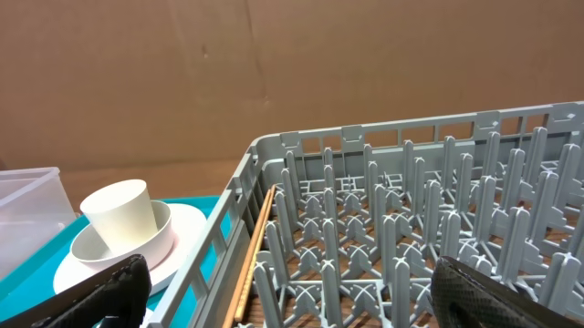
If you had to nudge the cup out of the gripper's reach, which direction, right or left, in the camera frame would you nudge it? Left
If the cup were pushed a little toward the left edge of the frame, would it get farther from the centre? Yes
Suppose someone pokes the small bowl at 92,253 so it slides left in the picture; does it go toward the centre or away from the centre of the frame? Away from the centre
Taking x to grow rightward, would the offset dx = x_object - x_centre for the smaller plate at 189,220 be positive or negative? Negative
